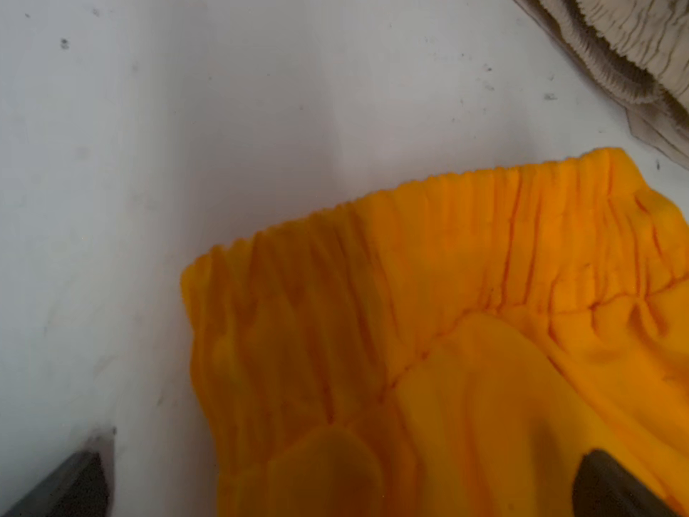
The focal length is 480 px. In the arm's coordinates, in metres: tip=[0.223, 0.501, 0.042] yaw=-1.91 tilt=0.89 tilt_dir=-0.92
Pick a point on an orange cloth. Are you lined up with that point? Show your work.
Orange cloth: pixel (451, 333)
Going straight down, the gripper lands at: (265, 441)
Error right in the image ≈ 0.034 m
Error up in the image ≈ 0.025 m
Image right, in the arm's axes = (cos(yaw), sin(yaw)) = (cos(-1.91), sin(-1.91)) = (-0.333, -0.943)
Image up, in the arm's axes = (-sin(yaw), cos(yaw)) = (0.943, -0.333)
Move = error right · image right + error up · image up = 0.034 · (-0.333, -0.943) + 0.025 · (0.943, -0.333) = (0.012, -0.040) m
Target = tip + move = (0.223, 0.501) + (0.012, -0.040) = (0.235, 0.461) m
Distance to move = √(0.012² + (-0.040)²) = 0.042 m
Lined up (within 0.02 m)? 0.042 ≥ 0.02, so no
